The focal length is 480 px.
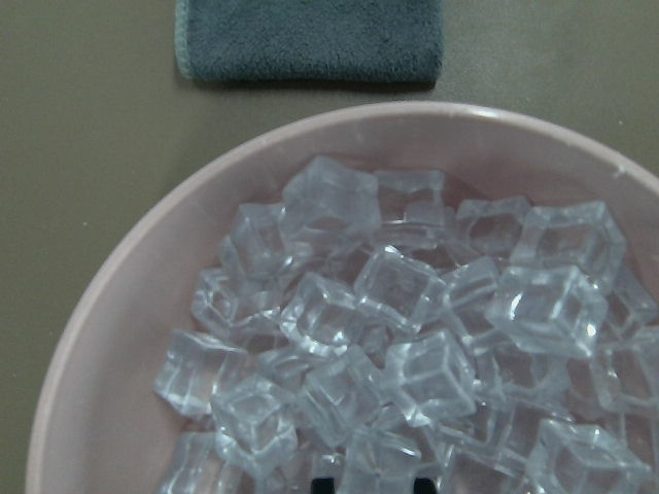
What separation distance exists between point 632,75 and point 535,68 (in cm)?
4.6

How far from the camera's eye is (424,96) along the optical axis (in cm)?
22.7

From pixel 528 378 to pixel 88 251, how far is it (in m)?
0.20

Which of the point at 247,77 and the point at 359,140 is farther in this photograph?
the point at 247,77

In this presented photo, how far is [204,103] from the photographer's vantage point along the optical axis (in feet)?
0.75

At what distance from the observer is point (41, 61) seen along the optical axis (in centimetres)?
23.2

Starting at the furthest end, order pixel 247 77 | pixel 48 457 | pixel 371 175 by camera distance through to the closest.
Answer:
pixel 247 77, pixel 371 175, pixel 48 457

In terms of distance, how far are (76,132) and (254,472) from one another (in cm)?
17.6

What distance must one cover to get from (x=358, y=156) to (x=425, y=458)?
0.346 ft

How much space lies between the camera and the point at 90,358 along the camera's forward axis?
5.14 inches

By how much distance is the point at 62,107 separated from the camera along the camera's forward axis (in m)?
0.23

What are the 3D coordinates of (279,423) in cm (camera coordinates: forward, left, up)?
(16.6, 1.8, -6.2)

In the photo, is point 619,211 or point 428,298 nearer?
point 619,211

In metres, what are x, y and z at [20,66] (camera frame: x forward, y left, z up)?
(0.232, 0.152, 0.088)

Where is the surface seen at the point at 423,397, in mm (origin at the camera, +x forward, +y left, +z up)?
(161, -31, -52)

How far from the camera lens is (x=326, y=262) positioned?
16.4cm

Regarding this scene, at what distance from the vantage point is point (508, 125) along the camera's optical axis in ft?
0.41

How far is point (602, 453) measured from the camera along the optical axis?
0.486ft

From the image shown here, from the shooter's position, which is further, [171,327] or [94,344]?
[171,327]

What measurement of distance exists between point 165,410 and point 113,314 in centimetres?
5.7

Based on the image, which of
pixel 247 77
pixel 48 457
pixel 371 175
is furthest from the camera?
pixel 247 77

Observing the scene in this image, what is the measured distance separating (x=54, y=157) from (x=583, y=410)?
24.7 cm

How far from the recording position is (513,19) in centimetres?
22.9
